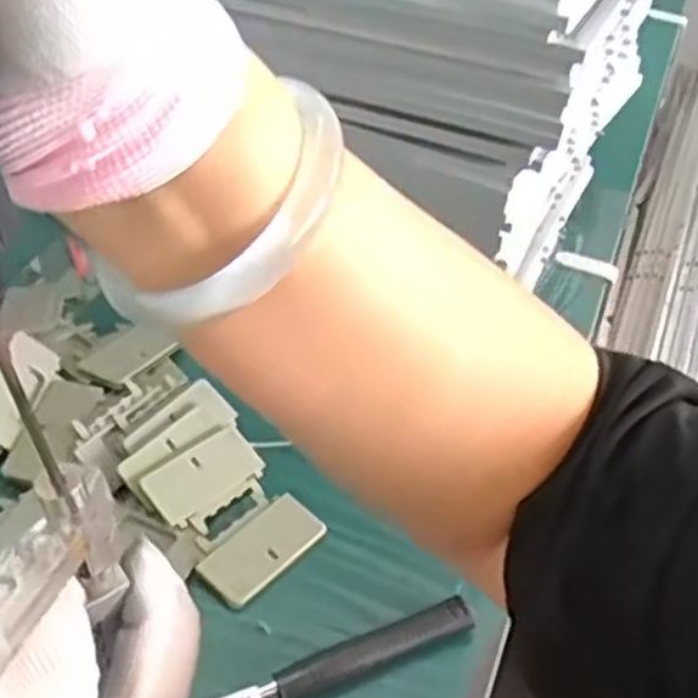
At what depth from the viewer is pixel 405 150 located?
24.14 inches

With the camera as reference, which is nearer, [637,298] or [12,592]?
[12,592]

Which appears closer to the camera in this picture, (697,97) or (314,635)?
(314,635)

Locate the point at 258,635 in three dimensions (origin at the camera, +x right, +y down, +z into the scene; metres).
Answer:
(-0.058, 0.183, 0.569)

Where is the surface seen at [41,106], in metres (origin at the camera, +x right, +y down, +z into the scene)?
(-0.058, -0.046, 0.172)

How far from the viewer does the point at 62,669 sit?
23.3cm

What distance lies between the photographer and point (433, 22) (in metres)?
0.55

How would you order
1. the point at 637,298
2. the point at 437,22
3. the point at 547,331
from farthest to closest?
the point at 637,298, the point at 437,22, the point at 547,331

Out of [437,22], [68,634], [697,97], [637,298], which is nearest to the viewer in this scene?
[68,634]

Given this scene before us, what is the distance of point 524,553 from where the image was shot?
0.987ft

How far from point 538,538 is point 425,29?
0.37m

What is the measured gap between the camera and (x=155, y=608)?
0.27 m

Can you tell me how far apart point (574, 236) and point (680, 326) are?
0.773 ft

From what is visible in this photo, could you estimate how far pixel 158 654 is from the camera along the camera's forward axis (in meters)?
0.26

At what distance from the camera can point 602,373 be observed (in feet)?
1.02

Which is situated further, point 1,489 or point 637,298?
point 637,298

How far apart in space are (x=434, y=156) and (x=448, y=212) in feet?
0.14

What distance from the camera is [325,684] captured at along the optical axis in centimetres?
53.6

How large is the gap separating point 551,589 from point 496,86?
0.35 meters

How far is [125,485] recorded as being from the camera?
61.7cm

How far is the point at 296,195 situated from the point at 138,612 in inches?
5.28

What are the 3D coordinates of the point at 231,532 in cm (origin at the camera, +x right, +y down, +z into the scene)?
(-7.9, 12.4, 60.4)

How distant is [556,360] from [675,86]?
4.394 feet
